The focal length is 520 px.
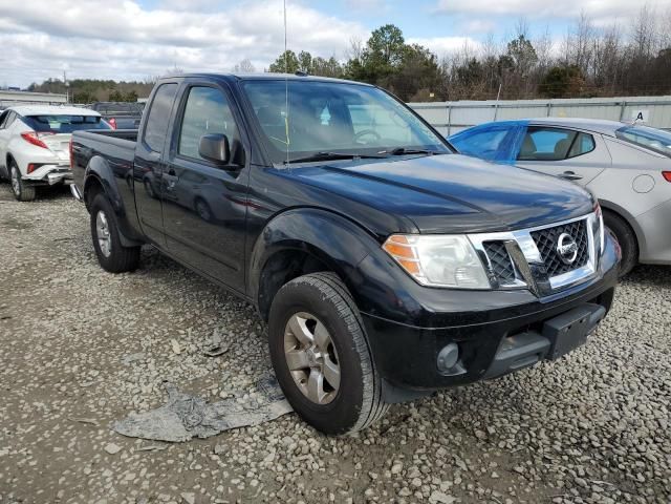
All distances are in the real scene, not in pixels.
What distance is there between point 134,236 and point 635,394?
13.1 feet

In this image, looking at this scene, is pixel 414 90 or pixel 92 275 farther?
pixel 414 90

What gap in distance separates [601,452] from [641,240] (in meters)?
2.81

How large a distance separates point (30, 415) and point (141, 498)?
101 centimetres

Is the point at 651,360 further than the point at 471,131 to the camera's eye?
No

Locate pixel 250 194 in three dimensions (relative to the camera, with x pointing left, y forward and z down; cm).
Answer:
(48, 293, -32)

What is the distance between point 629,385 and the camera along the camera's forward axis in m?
3.16

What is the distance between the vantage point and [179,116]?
12.4ft

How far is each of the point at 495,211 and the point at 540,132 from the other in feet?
12.0

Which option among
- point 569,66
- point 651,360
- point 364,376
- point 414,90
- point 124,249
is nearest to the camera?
point 364,376

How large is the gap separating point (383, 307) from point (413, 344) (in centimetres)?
20

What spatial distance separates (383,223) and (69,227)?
6488 mm

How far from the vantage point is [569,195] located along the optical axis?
2.70 m

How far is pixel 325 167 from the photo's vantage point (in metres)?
2.90

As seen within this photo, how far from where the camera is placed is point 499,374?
7.42ft

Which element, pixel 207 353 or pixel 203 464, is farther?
pixel 207 353

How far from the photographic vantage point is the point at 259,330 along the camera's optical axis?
152 inches

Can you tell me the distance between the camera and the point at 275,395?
301 centimetres

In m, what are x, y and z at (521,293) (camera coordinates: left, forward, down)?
(-0.78, 2.19, 0.17)

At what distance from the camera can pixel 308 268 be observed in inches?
107

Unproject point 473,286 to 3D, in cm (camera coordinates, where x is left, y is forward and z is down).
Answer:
(-57, 214, 14)

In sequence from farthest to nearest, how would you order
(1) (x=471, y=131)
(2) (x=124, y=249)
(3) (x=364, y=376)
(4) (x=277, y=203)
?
(1) (x=471, y=131), (2) (x=124, y=249), (4) (x=277, y=203), (3) (x=364, y=376)

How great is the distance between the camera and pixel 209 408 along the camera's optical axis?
9.46 ft
